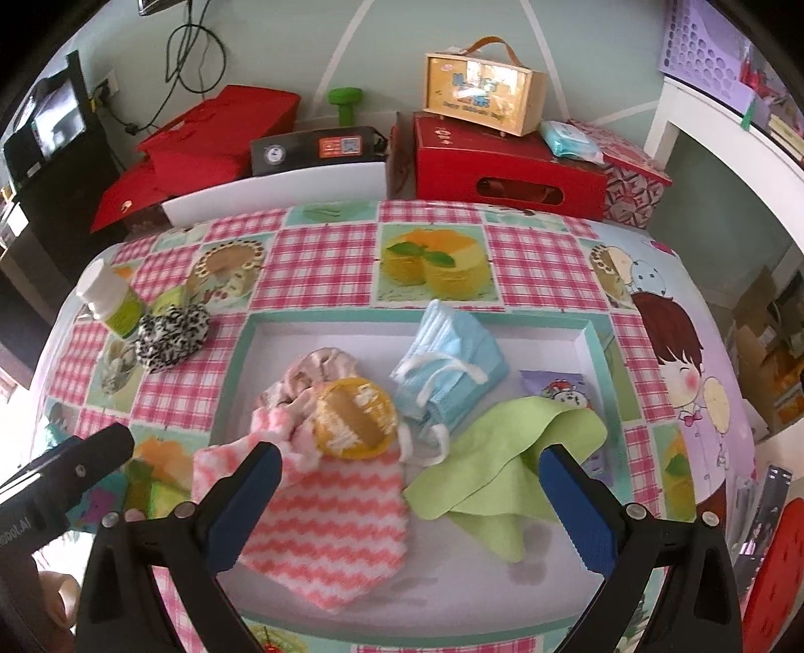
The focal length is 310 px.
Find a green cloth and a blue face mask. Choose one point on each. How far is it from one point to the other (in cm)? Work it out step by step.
Green cloth: pixel (487, 486), depth: about 16.8 cm
Blue face mask: pixel (453, 361), depth: about 19.7 cm
Gap in the image plane: about 7.6 cm
Depth gap = 19.7 - 16.8 = 2.9 cm
Total distance = sqrt(gap in the image plane^2 + depth gap^2) = sqrt(7.6^2 + 2.9^2) = 8.1 cm
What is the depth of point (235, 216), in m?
0.356
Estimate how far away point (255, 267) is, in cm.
30.4
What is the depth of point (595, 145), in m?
0.367
